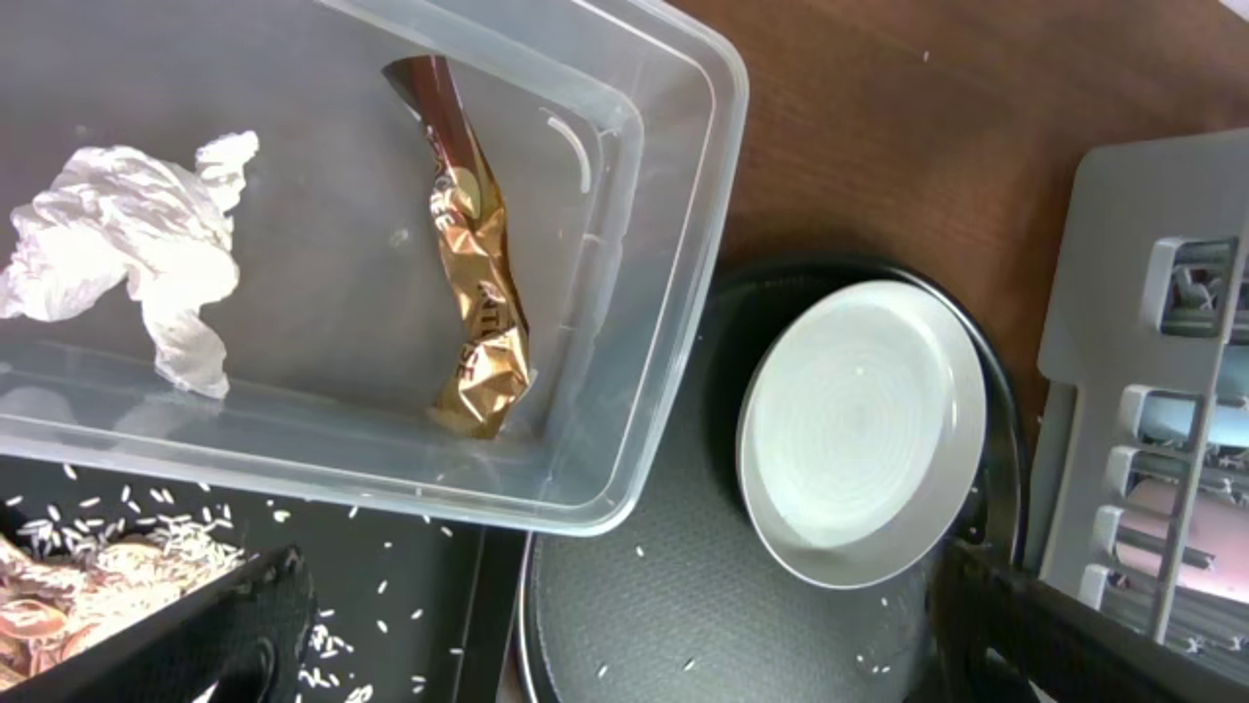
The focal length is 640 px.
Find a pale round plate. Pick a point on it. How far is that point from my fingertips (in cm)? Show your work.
Where the fingertips would meet: pixel (618, 577), depth ≈ 9.5 cm
Pale round plate: pixel (861, 430), depth ≈ 39.9 cm
Ahead = object depth - fingertip depth = 39.9 - 9.5 = 30.4 cm
Right of the fingertips ≈ 15.0 cm
Down from the fingertips ≈ 1.5 cm
Total distance = √(ahead² + right² + down²) = √(30.4² + 15.0² + 1.5²) = 33.9 cm
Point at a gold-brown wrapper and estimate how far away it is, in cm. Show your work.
Position in the image: (488, 383)
Edge pixels: (436, 56), (488, 437)
Size in pixels = √((488 - 436)² + (437 - 56)²) = 385 px
True size ≈ 15.8 cm
Depth = focal length × true size / size in pixels = 640 × 15.8 / 385 = 26.3 cm
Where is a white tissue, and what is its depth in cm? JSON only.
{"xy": [127, 221], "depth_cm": 21.0}
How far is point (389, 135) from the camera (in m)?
0.281
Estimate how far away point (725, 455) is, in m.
0.364
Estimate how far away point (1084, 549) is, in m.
0.416
